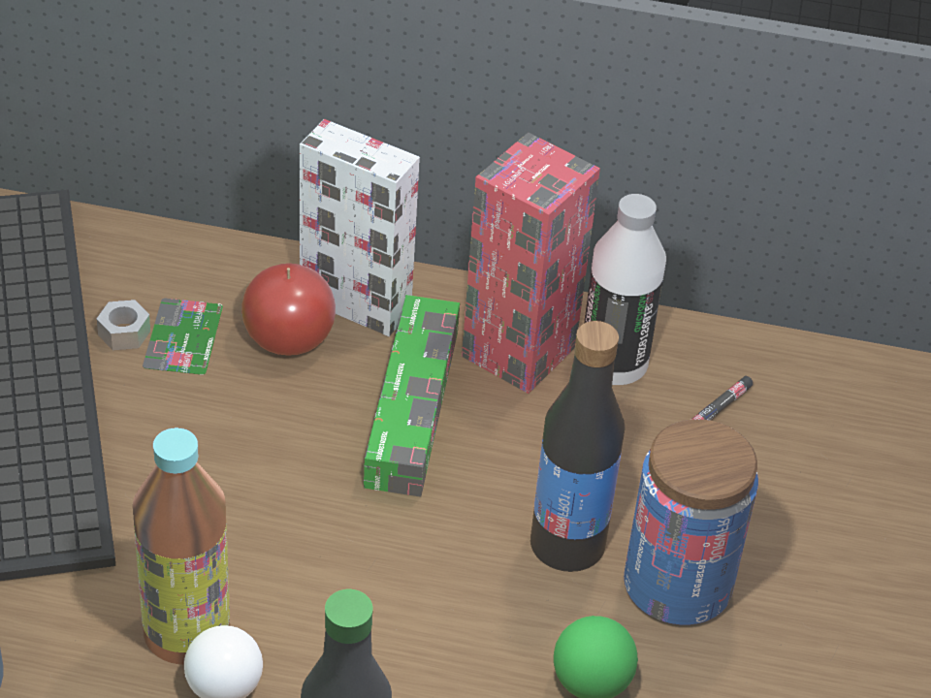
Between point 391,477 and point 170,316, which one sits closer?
point 391,477

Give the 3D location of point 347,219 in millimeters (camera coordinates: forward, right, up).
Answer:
(1737, -98, 108)

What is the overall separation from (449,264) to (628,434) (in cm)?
56.9

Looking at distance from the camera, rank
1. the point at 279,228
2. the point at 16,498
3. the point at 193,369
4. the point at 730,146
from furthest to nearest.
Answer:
the point at 279,228, the point at 730,146, the point at 193,369, the point at 16,498

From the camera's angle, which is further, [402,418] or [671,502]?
[402,418]

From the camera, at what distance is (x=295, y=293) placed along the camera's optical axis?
5.696 ft

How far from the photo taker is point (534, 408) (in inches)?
69.14

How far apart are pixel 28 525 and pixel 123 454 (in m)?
0.112

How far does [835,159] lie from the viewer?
206.4cm

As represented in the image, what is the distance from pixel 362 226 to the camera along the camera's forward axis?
173.4cm

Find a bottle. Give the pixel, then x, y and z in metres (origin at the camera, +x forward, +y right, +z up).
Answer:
(628,285), at (1.698, 0.133, 0.052)

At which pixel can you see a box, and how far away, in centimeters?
(411,396), 170.6 centimeters

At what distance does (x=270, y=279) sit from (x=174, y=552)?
35.2cm

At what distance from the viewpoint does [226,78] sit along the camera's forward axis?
2.144m

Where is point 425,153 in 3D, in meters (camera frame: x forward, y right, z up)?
(2.162, -0.042, 0.202)

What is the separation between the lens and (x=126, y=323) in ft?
5.902

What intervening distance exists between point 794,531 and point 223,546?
475 millimetres

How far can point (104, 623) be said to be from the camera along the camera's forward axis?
1574 millimetres

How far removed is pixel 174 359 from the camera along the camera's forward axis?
5.812 feet
